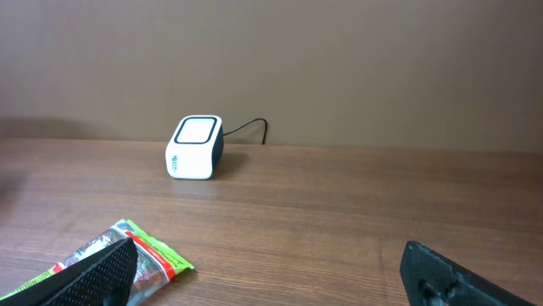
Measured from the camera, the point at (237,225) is 15.4 in away.
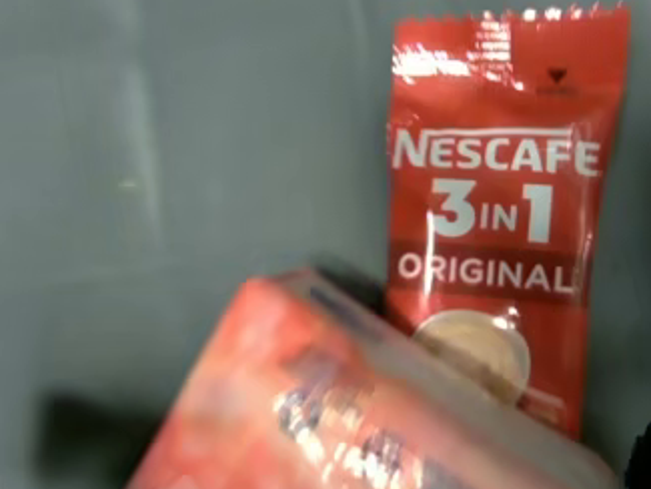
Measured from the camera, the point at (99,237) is 4.5 in away.
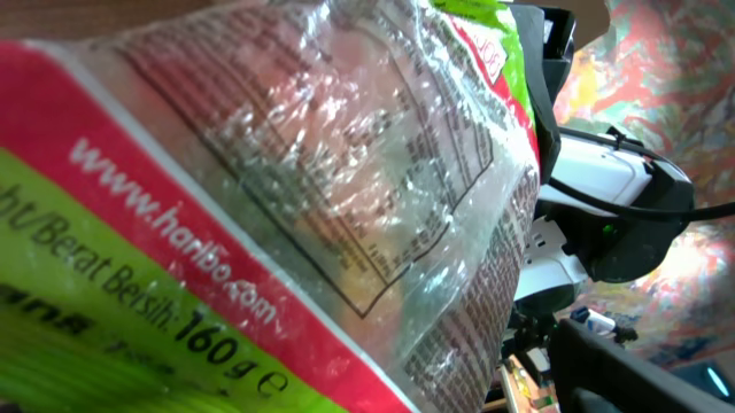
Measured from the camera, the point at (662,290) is 91.0 in away.
